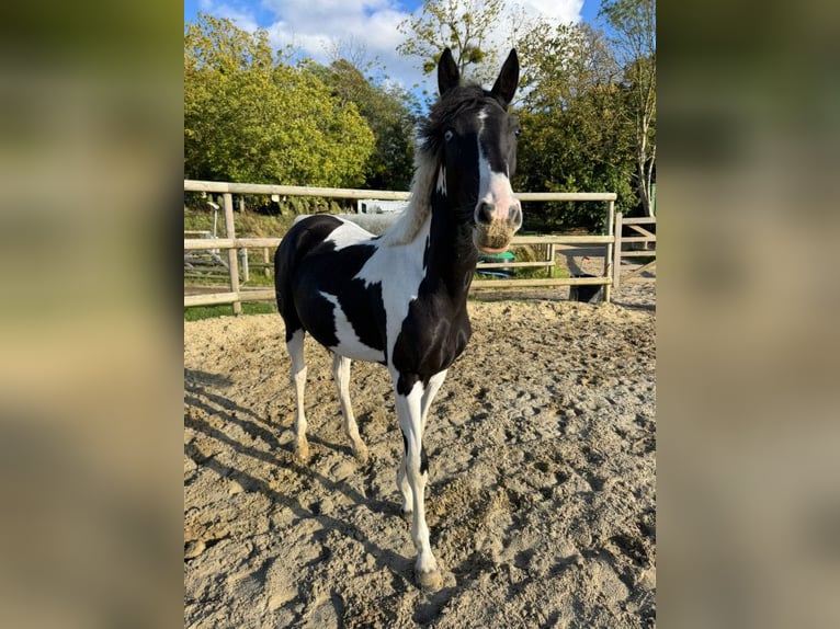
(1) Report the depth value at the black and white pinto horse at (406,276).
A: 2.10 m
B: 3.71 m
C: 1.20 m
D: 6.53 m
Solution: A
